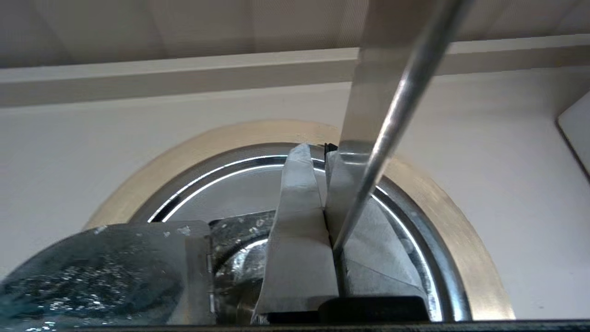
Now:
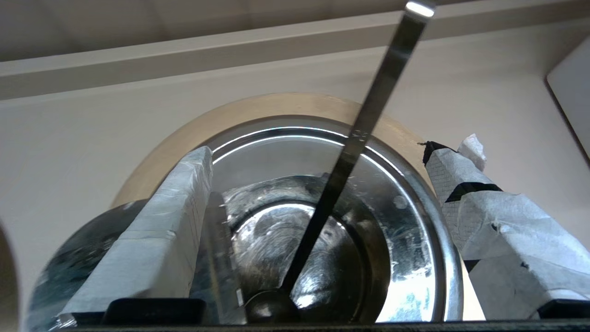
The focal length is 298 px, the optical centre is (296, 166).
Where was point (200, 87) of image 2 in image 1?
[195, 108]
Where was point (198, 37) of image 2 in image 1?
[198, 57]
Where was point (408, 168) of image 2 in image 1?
[415, 208]
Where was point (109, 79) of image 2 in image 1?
[100, 94]
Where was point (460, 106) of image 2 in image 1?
[469, 145]
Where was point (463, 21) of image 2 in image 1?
[471, 59]
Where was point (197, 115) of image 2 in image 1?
[189, 138]
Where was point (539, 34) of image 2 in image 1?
[547, 77]
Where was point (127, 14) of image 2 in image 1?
[125, 29]
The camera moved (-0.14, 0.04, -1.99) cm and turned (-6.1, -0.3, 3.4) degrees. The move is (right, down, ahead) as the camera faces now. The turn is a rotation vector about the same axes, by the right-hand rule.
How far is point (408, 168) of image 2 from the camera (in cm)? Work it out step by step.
In image 1: (415, 208)
Lens distortion: small
Without the rotation = (415, 208) rotated by (6.1, 0.3, -3.4) degrees = (417, 169)
Disparity in x = 417 - 408 = 9 px, too small to triangulate
Estimated depth ~ 24.2 cm
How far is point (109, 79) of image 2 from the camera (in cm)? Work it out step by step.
In image 1: (100, 94)
Lens distortion: small
Without the rotation = (100, 94) rotated by (6.1, 0.3, -3.4) degrees = (91, 72)
Disparity in x = 91 - 109 = -18 px
Pixels from centre = 91 - 296 = -205 px
Depth = (focal length * move right - pixels from centre * move ahead) / disparity = (298 * (-0.14) - (-205) * (-1.99)) / (-18) = (-41.72 - 407.95) / (-18) = -449.67 / (-18) = 25.0 cm
